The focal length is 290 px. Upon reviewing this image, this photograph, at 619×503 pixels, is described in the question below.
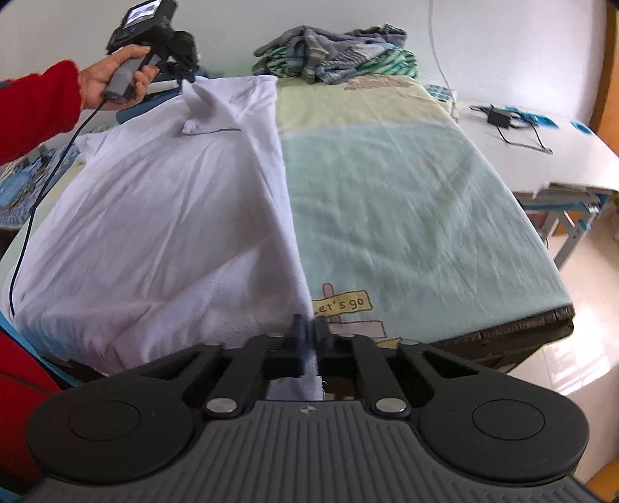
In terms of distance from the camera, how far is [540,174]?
0.446 m

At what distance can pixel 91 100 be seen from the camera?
0.814ft

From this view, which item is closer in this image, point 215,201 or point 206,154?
point 215,201

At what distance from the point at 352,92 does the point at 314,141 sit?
198 mm

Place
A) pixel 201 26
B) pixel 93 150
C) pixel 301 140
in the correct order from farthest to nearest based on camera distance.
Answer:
pixel 201 26 → pixel 93 150 → pixel 301 140

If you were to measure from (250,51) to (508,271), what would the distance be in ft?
2.719

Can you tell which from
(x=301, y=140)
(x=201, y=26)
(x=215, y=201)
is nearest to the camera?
(x=215, y=201)

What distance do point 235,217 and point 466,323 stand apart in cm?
19.9

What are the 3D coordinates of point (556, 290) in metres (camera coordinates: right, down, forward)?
(0.182, 0.028, 0.154)

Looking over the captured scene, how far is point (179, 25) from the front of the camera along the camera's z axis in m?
0.570

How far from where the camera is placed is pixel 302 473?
0.126ft

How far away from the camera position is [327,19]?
1.936ft

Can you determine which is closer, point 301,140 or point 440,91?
point 301,140

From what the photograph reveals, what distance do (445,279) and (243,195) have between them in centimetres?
19.1

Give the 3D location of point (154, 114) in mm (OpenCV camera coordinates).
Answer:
(-337, -300, 503)

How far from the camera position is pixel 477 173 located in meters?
0.249

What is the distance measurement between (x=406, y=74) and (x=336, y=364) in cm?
60.7

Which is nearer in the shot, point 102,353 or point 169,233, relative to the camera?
point 102,353

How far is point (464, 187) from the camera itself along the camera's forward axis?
0.776 feet

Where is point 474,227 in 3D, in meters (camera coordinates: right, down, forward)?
(0.131, -0.020, 0.203)

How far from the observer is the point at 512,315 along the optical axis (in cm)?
15.1

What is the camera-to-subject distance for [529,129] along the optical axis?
0.572 metres

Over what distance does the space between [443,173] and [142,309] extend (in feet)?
0.961
